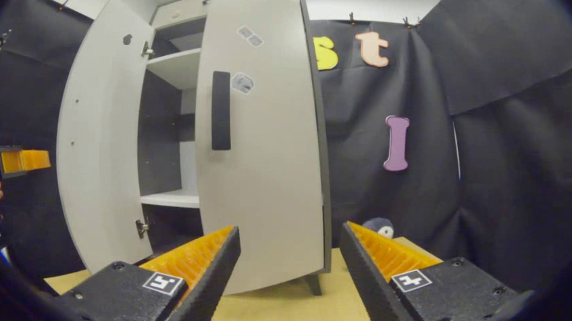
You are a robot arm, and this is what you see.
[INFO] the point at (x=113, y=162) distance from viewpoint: 16.2 inches.
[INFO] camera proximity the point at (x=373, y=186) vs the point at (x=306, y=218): The point at (x=306, y=218).
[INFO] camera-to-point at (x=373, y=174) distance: 38.5 inches.
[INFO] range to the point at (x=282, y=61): 17.5 inches.
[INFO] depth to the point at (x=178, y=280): 2.9 inches.
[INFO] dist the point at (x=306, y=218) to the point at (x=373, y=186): 25.1 inches.
